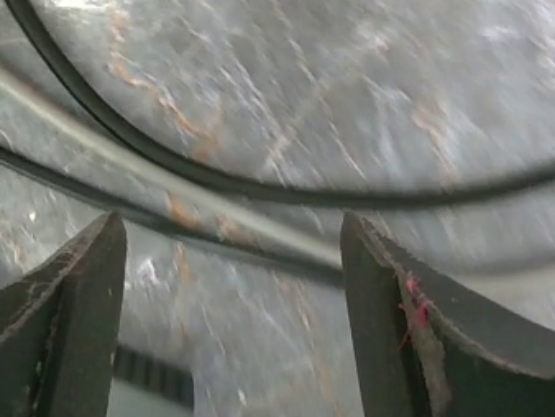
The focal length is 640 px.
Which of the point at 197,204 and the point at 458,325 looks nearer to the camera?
the point at 458,325

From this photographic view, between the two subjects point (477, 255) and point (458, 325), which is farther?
point (477, 255)

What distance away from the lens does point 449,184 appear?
211mm

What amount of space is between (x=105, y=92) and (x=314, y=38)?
0.219 ft

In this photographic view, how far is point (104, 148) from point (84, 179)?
12 millimetres

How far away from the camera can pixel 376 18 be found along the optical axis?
0.200 meters

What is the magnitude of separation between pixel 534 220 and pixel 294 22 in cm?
10.3

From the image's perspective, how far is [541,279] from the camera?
221 millimetres

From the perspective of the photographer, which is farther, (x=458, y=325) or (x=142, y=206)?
(x=142, y=206)

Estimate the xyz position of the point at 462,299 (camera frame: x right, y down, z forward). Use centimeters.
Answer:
(2.7, 1.3, 9.9)

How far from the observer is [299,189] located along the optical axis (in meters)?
0.202

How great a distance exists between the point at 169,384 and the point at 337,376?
0.183 ft

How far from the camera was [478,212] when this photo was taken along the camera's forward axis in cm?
21.4

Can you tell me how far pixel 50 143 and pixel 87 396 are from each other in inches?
3.90

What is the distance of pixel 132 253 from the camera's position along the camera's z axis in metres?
0.199

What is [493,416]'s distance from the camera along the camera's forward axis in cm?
6.6

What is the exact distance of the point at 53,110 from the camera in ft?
0.617

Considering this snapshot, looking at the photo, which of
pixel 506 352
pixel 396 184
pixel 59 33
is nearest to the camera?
pixel 506 352

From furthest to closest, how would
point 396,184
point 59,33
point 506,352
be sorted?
point 396,184, point 59,33, point 506,352

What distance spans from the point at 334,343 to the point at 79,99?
11.1 cm

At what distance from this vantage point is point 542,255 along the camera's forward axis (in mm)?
220

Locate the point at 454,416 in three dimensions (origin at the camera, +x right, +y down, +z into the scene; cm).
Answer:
(2.0, 2.4, 7.8)

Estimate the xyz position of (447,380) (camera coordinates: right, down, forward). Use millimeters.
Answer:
(20, 20, 80)
